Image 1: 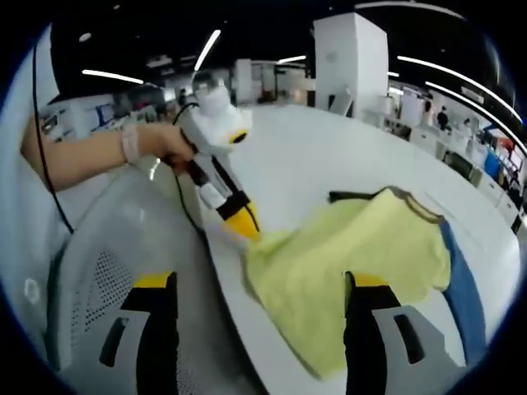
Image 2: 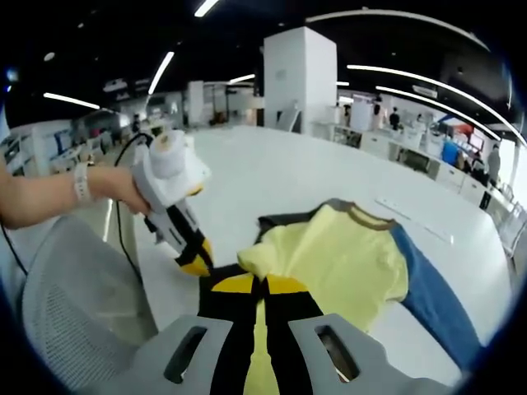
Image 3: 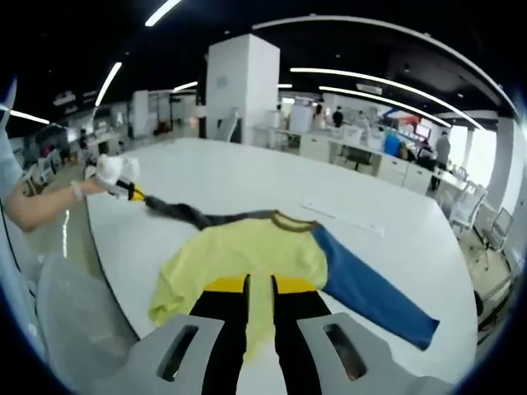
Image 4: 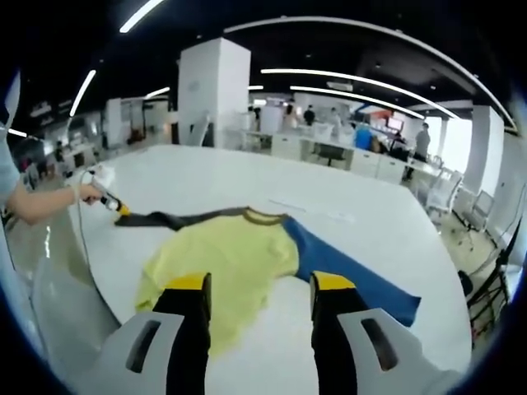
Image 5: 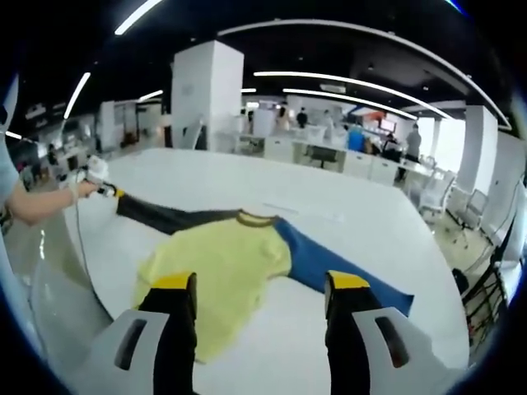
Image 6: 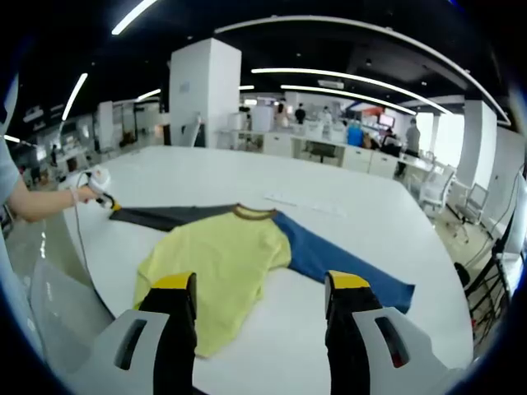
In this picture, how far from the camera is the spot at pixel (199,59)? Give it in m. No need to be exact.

2.18 meters.

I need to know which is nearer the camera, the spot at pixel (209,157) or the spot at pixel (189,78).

The spot at pixel (209,157).

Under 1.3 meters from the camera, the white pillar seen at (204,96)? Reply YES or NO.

NO.

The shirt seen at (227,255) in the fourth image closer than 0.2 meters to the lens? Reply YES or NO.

NO.

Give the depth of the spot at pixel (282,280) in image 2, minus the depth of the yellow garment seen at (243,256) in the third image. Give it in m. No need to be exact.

-0.27 meters.

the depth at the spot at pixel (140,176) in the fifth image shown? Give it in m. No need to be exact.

0.84 meters.

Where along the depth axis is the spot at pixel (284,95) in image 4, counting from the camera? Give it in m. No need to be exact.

6.57 meters.

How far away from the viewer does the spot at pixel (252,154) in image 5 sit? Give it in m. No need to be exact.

4.15 meters.

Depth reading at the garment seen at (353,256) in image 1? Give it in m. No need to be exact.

0.23 meters.

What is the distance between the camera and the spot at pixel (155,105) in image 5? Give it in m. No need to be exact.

5.85 meters.

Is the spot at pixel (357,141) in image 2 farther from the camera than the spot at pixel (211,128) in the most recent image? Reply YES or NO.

YES.

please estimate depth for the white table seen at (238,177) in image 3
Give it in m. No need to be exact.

0.78 meters.

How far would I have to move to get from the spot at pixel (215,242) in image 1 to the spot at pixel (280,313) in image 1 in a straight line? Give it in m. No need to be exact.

0.15 meters.

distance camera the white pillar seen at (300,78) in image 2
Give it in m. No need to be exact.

2.34 meters.

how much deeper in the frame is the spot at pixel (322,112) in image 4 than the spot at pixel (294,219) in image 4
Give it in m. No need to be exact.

6.34 meters.

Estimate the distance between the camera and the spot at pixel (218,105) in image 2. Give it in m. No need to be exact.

6.40 meters.

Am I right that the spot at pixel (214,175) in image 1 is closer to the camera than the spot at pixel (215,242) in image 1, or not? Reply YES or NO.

YES.

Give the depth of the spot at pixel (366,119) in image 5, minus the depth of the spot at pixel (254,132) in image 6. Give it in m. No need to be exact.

3.94 meters.

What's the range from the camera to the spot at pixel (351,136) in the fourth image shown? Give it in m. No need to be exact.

2.12 meters.

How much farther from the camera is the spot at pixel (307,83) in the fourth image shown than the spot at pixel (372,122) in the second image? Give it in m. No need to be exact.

3.74 meters.

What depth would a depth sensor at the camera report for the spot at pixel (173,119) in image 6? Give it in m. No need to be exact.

2.90 meters.

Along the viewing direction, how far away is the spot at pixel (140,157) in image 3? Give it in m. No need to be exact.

1.11 meters.

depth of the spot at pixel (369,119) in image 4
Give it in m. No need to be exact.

4.60 meters.

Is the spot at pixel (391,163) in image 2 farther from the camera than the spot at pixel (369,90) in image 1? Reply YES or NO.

NO.

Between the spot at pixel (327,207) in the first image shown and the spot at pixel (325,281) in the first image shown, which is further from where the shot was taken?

The spot at pixel (327,207) in the first image shown.

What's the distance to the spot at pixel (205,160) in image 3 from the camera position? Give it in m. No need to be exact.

1.00 meters.

